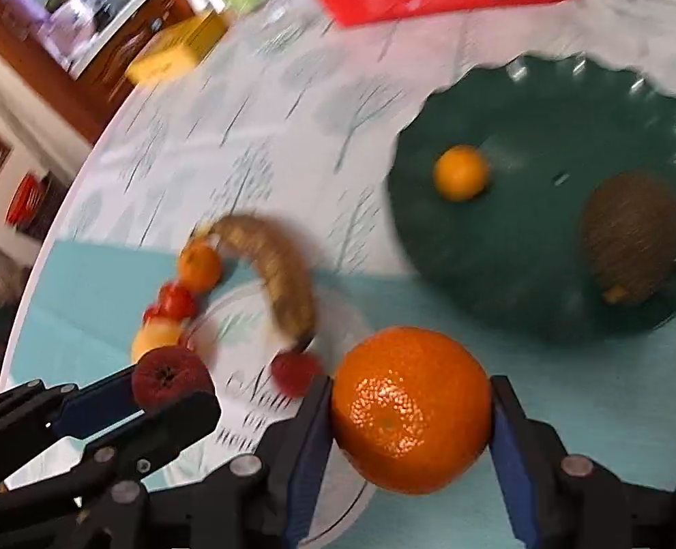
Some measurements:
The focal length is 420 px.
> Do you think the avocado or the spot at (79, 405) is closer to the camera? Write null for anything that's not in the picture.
The spot at (79, 405).
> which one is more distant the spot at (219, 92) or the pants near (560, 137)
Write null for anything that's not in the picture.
null
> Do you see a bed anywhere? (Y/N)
N.
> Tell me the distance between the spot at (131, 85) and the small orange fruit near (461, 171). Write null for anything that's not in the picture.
Roughly 62.5 inches.
